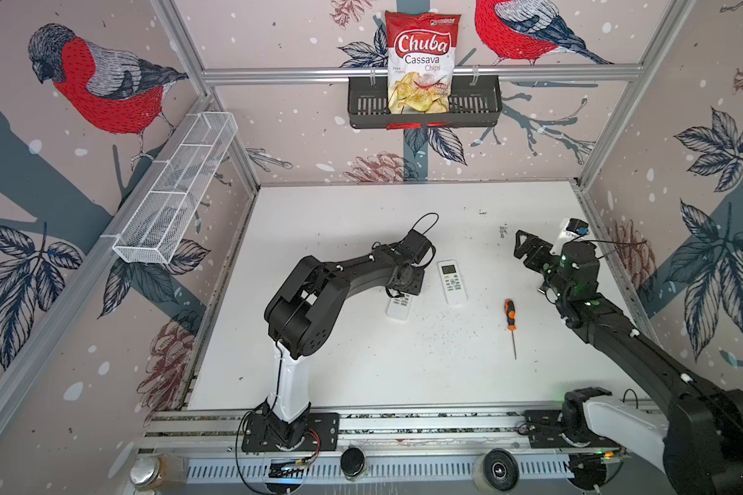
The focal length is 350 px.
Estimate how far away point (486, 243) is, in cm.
107.5
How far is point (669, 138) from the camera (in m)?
0.870
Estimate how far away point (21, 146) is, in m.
0.529
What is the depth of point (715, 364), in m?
0.759
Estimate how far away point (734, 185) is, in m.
0.693
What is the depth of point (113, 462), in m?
0.670
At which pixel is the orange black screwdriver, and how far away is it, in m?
(509, 307), 0.913 m
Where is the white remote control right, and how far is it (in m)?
(455, 292), 0.949 m
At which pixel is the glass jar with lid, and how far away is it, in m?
(147, 472), 0.614 m
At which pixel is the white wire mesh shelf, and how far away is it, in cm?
(153, 234), 70.7 cm
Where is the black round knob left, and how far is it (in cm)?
(353, 462), 62.5 cm
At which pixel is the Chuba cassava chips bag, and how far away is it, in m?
(420, 46), 0.841 m
